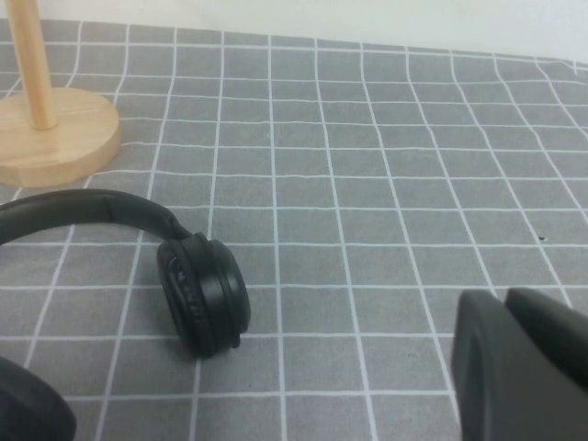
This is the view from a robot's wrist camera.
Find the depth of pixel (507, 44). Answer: 56.1 centimeters
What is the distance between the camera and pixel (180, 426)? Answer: 27.1 centimeters
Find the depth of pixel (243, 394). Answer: 28.5 centimeters
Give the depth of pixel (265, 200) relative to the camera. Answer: 39.6 centimeters
